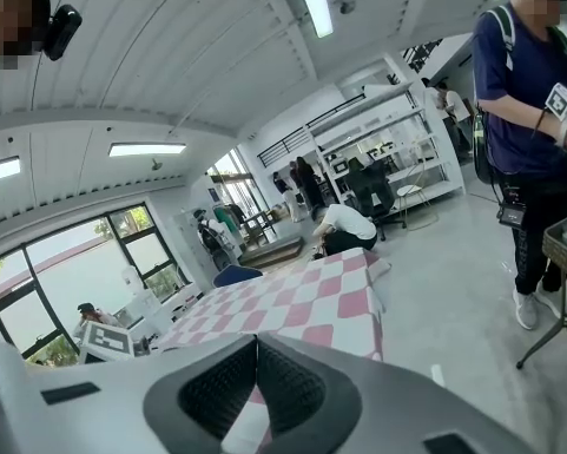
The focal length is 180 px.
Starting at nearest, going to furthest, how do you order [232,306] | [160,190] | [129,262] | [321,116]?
[232,306]
[129,262]
[160,190]
[321,116]

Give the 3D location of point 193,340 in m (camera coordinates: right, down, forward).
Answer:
(-0.281, 0.361, 0.454)

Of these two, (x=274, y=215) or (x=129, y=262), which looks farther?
(x=274, y=215)

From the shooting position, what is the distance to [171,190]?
12.575 feet

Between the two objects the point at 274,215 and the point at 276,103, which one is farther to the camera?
the point at 274,215

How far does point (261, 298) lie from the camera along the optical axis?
55.8cm

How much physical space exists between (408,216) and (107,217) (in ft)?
17.53

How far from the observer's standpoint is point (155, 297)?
2434mm

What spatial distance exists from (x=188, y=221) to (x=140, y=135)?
6.234ft

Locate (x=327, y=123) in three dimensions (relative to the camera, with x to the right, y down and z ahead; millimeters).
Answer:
(711, -1636, 2656)

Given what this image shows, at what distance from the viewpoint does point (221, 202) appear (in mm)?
5040

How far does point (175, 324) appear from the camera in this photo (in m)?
0.63

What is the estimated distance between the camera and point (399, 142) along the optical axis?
5.64 metres

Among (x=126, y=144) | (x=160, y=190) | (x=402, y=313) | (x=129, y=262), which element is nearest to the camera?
(x=402, y=313)

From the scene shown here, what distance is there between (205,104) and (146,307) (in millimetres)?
3389

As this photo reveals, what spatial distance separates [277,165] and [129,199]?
6415 mm

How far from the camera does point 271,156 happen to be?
26.489 ft

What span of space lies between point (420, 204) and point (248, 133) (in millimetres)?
3498

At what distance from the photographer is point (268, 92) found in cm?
280.8

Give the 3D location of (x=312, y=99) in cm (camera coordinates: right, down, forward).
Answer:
(140.7, -559.9, 713.8)

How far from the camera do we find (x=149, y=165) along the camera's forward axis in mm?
2793

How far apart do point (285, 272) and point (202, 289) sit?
11.570 feet
